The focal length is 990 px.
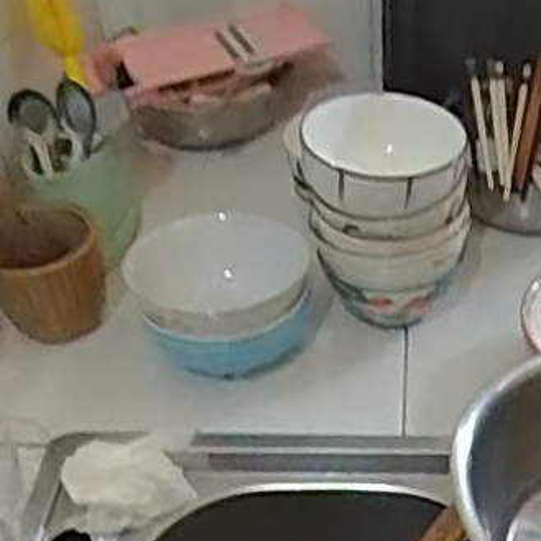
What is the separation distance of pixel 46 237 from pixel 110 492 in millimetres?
223

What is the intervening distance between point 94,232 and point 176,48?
1.231ft

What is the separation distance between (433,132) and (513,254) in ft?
0.670

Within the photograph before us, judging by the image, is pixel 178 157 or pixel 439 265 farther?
pixel 178 157

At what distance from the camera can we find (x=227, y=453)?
2.452ft

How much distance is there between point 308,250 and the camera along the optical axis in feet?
2.623

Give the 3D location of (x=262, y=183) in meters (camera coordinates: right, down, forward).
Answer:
(-0.008, -0.096, 1.117)

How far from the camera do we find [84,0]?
3.798 ft

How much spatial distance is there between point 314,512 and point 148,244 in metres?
0.261

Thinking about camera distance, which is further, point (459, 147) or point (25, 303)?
point (25, 303)

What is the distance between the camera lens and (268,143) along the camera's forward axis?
3.655ft

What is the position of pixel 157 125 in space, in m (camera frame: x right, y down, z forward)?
(-0.121, -0.156, 1.103)

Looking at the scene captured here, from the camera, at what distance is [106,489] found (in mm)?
714

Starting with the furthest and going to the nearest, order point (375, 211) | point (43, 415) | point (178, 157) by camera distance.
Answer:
point (178, 157) → point (43, 415) → point (375, 211)

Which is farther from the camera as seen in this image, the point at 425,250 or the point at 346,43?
the point at 346,43

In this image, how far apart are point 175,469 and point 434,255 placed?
0.833 ft

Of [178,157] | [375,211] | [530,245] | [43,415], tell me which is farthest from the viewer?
[178,157]

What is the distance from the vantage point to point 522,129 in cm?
99.6

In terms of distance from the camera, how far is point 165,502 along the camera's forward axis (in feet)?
2.373

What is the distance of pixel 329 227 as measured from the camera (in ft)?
2.507

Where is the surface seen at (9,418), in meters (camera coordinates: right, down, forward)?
(-0.203, 0.116, 0.792)

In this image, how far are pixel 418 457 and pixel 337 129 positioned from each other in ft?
0.873

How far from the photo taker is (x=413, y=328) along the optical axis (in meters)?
0.827
